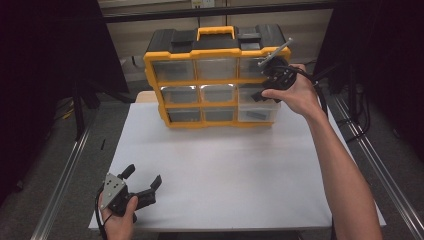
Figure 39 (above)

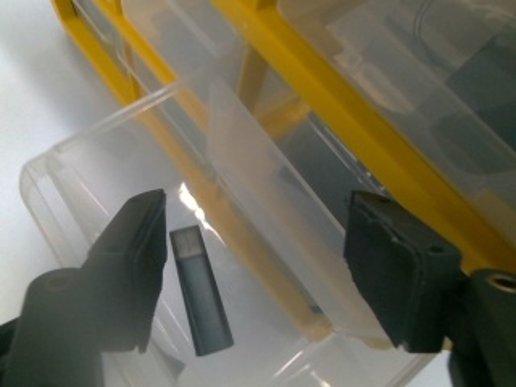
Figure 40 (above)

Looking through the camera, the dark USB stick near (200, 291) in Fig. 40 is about 165 millimeters away.
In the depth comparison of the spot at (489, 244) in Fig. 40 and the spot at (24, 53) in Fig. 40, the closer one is the spot at (489, 244) in Fig. 40.
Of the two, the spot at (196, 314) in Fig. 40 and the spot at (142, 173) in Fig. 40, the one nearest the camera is the spot at (196, 314) in Fig. 40.
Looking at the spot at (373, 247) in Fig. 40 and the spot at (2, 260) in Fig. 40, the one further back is the spot at (2, 260) in Fig. 40.
